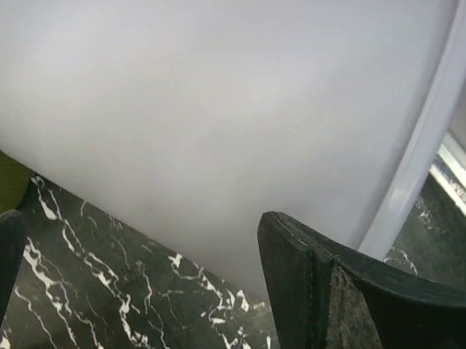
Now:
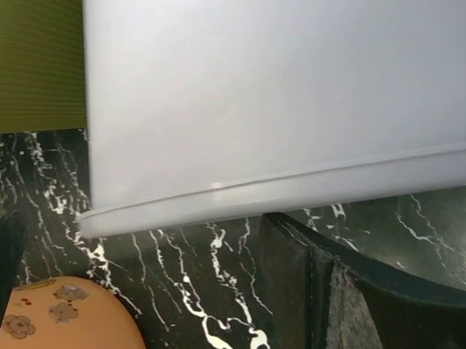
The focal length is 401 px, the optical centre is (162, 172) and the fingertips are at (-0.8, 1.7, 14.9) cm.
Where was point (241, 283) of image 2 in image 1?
[152, 339]
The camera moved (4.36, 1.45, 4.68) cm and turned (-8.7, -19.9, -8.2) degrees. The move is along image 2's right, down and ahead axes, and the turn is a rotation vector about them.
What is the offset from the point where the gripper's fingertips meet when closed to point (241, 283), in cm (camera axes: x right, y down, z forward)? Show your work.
Same point in image 1: (152, 339)
Lens distortion: small
With the camera's turn undone = (152, 339) rotated by (8.7, 19.9, 8.2) degrees = (273, 283)
Disparity in x = 273 - 241 = 32 px
Pixels from centre = 273 - 162 = 111 px
Depth = (focal length × move right - pixels from centre × move ahead) / disparity = (401 × 4.36 - 111 × 4.68) / 32 = (1748.36 - 519.48) / 32 = 1228.88 / 32 = 38.4 cm
Right of the camera = (x - centre x) × depth / focal length = (241 - 162) × 38.4 / 401 = 7.6 cm
Down from the camera = (y - centre y) × depth / focal length = (283 - 172) × 38.4 / 401 = 10.6 cm
From the fingertips = (right, down, depth) - fingertips = (7.6, 10.6, 38.4) - (-0.8, 1.7, 14.9) = (8.4, 8.9, 23.5) cm
If I closed now, would that point be between the fingertips? no
